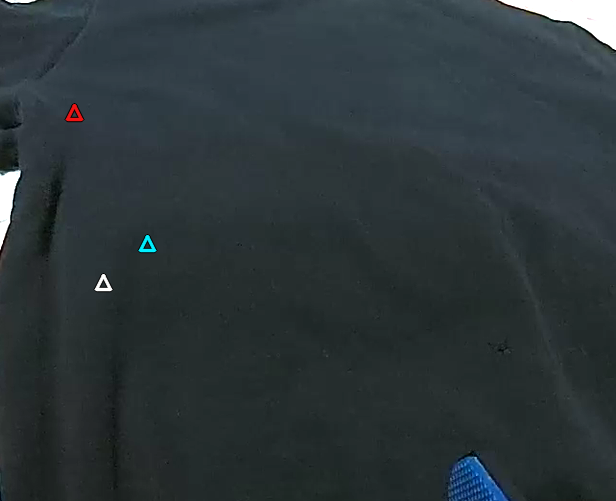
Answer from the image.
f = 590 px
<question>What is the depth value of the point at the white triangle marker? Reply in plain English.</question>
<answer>Roughly 18.9 centimetres from the viewpoint.</answer>
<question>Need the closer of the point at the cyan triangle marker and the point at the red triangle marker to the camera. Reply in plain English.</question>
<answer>The point at the cyan triangle marker sits closer.</answer>
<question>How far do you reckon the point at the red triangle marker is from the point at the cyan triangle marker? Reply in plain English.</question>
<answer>Close to 8.3 centimetres.</answer>
